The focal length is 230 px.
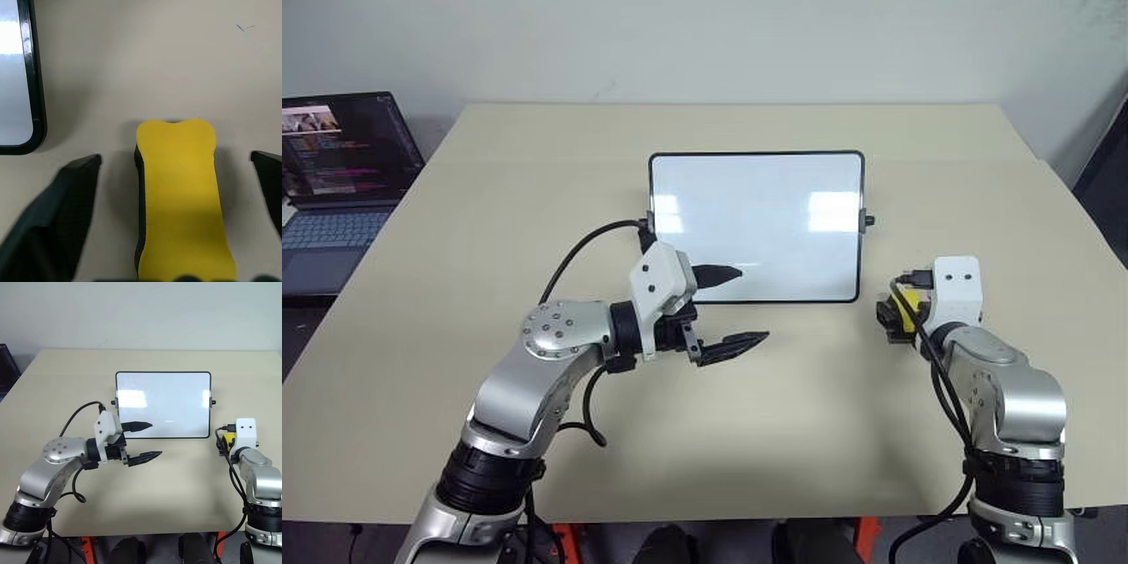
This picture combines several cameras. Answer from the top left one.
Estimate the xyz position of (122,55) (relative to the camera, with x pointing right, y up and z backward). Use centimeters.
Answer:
(-1.0, 4.5, -12.1)

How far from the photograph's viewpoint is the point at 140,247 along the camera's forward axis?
0.10 meters

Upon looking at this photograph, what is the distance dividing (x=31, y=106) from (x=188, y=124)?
0.07 metres

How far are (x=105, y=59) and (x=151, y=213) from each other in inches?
3.13

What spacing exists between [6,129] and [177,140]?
0.242 ft

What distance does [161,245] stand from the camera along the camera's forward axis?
85mm

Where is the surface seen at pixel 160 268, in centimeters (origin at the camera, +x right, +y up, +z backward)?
(0.7, -4.5, -8.2)

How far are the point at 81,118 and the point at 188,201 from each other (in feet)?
0.21

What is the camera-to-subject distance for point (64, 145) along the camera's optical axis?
114mm

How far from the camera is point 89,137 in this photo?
0.381 ft

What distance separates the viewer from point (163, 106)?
12.1 centimetres

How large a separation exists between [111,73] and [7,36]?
0.152 feet

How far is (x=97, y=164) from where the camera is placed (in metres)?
0.10

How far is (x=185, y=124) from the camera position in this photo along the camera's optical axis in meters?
0.10

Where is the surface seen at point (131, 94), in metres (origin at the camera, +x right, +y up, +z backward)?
(-0.005, 0.024, -0.120)

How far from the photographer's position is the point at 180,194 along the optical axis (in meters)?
0.09

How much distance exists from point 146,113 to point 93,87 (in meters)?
0.03

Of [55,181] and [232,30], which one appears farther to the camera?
[232,30]

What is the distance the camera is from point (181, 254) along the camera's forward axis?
3.29 inches

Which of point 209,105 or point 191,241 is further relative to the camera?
point 209,105

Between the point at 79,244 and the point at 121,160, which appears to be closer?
the point at 79,244
